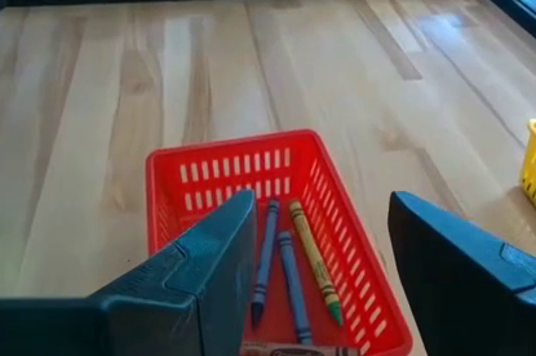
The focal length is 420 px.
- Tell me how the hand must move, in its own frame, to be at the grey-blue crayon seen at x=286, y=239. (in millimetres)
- Left 16 mm, then down 101 mm, then forward 143 mm.
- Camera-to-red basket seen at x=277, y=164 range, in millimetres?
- 292 mm.
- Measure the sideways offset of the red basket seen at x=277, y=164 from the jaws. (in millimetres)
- Left 22 mm.
